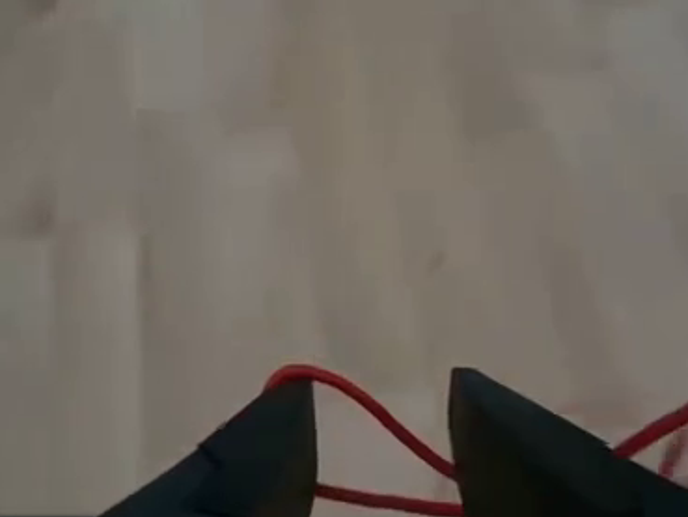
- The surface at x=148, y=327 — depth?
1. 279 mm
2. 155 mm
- 1
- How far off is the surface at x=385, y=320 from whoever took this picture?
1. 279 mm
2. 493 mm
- 1
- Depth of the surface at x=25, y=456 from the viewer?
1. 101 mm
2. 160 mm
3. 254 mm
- 3
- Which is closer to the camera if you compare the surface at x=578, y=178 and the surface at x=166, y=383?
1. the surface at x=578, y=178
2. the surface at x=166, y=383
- 2
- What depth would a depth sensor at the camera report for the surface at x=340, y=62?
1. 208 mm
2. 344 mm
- 2
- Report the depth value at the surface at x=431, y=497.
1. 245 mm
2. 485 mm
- 1
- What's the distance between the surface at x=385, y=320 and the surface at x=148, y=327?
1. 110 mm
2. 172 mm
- 1
